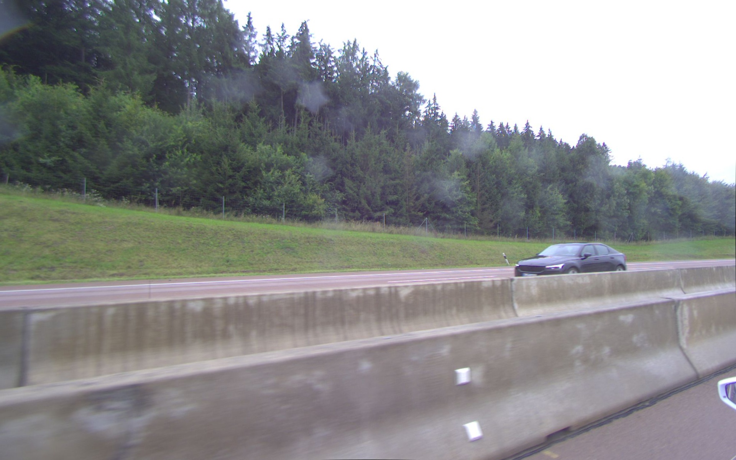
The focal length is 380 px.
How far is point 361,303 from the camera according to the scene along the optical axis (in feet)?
15.5

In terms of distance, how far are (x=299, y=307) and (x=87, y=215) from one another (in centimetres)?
2629

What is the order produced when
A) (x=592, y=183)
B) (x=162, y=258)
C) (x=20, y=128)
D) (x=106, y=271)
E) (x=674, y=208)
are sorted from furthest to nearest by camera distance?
(x=674, y=208), (x=592, y=183), (x=20, y=128), (x=162, y=258), (x=106, y=271)

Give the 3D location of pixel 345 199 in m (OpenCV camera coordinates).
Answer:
(-2.63, -3.39, 40.03)

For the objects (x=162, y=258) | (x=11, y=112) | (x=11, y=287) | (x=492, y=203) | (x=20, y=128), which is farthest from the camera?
(x=492, y=203)

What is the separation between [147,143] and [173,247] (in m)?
14.6

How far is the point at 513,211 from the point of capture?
50.4 m

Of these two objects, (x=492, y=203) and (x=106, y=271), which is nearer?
(x=106, y=271)

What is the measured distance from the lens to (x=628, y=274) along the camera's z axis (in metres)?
8.18

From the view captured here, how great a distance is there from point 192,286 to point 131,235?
13834 mm

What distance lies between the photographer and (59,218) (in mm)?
22872

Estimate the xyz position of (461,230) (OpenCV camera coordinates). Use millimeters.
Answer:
(10841, -228, 44993)

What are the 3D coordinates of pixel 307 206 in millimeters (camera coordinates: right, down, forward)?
(-6087, -2441, 36156)

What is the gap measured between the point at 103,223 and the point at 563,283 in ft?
85.8

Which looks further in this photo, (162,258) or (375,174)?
(375,174)

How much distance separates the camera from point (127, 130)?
1263 inches

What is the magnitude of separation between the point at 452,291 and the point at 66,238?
24042mm

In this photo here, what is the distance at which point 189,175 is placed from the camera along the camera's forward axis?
32701 mm

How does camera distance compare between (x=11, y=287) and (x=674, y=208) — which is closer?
(x=11, y=287)

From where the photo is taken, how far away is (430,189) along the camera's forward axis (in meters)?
44.7

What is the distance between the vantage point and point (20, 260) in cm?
1868

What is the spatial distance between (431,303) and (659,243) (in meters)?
68.3

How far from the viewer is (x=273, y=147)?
1578 inches
